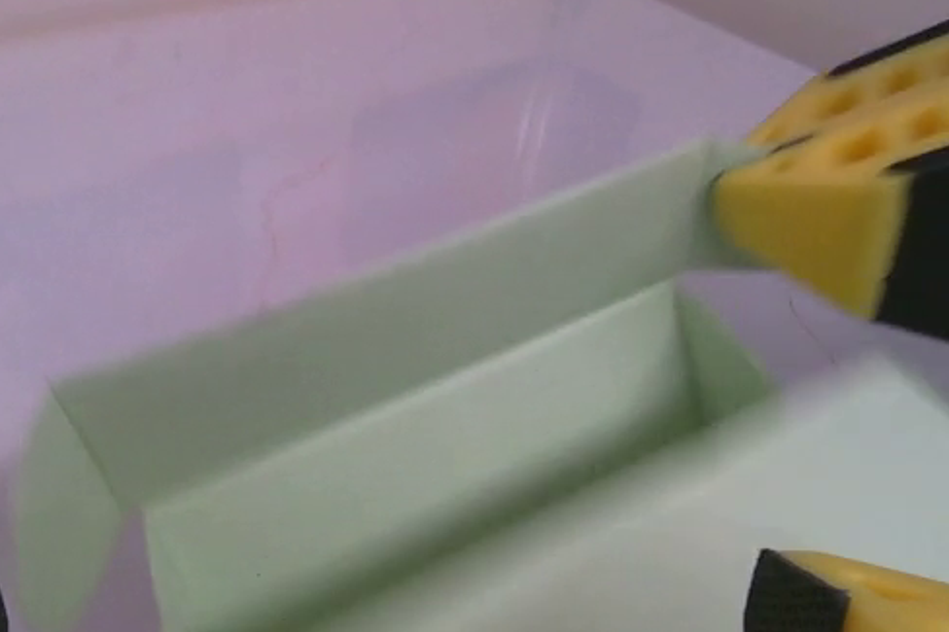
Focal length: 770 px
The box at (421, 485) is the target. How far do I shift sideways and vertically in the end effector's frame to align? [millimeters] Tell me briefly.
You'd move 11 millimeters right and 43 millimeters down.

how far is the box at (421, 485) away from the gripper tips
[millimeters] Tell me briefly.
Estimated at 86 millimeters.

